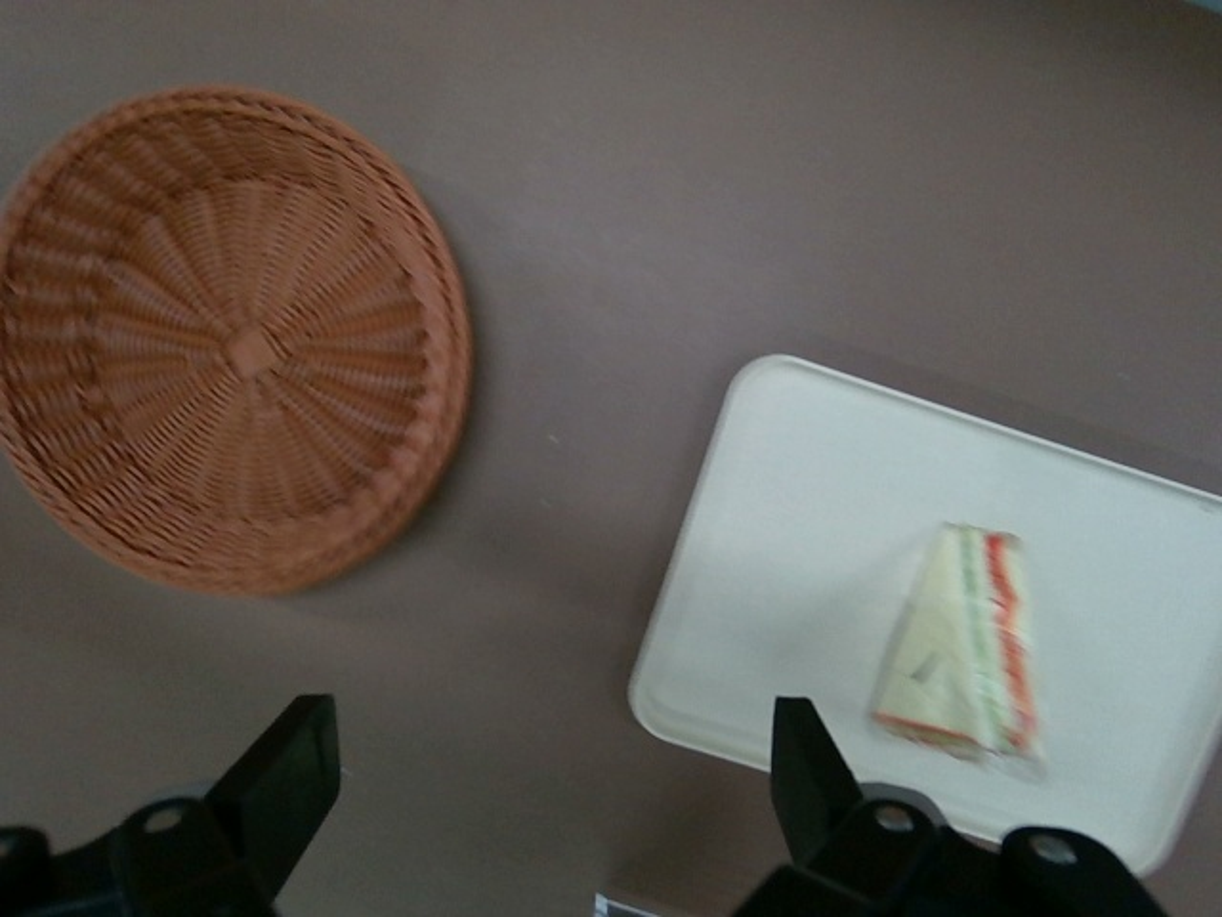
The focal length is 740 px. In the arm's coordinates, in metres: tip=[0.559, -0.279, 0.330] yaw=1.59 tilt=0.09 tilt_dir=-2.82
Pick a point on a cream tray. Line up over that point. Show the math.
Cream tray: pixel (802, 497)
Spot straight below the gripper: (608, 508)
Gap right in the picture ≈ 0.127 m
Gap up in the picture ≈ 0.007 m
Picture right, in the arm's axes = (cos(yaw), sin(yaw)) = (cos(1.59), sin(1.59)) = (-0.019, 1.000)
Picture up, in the arm's axes = (-sin(yaw), cos(yaw)) = (-1.000, -0.019)
Move = gap right × picture right + gap up × picture up = 0.127 × (-0.019, 1.000) + 0.007 × (-1.000, -0.019) = (-0.009, 0.127) m
Target = tip + move = (0.559, -0.279) + (-0.009, 0.127) = (0.550, -0.152) m
Distance to move = √((-0.009)² + 0.127²) = 0.127 m
Lined up to begin with (within 0.02 m)? 0.127 ≥ 0.02, so no
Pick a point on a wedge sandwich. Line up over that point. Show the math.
Wedge sandwich: pixel (961, 640)
Spot straight below the gripper: (608, 508)
Gap right in the picture ≈ 0.228 m
Gap up in the picture ≈ -0.087 m
Picture right, in the arm's axes = (cos(yaw), sin(yaw)) = (cos(1.59), sin(1.59)) = (-0.019, 1.000)
Picture up, in the arm's axes = (-sin(yaw), cos(yaw)) = (-1.000, -0.019)
Move = gap right × picture right + gap up × picture up = 0.228 × (-0.019, 1.000) + (-0.087) × (-1.000, -0.019) = (0.083, 0.230) m
Target = tip + move = (0.559, -0.279) + (0.083, 0.230) = (0.642, -0.049) m
Distance to move = √(0.083² + 0.230²) = 0.245 m
Lined up to begin with (within 0.02 m)? 0.245 ≥ 0.02, so no
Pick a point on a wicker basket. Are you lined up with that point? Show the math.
Wicker basket: pixel (228, 335)
Spot straight below the gripper: (608, 508)
Gap right in the picture ≈ -0.241 m
Gap up in the picture ≈ 0.116 m
Picture right, in the arm's axes = (cos(yaw), sin(yaw)) = (cos(1.59), sin(1.59)) = (-0.019, 1.000)
Picture up, in the arm's axes = (-sin(yaw), cos(yaw)) = (-1.000, -0.019)
Move = gap right × picture right + gap up × picture up = -0.241 × (-0.019, 1.000) + 0.116 × (-1.000, -0.019) = (-0.111, -0.243) m
Target = tip + move = (0.559, -0.279) + (-0.111, -0.243) = (0.448, -0.522) m
Distance to move = √((-0.111)² + (-0.243)²) = 0.267 m
Lined up (within 0.02 m)? 0.267 ≥ 0.02, so no
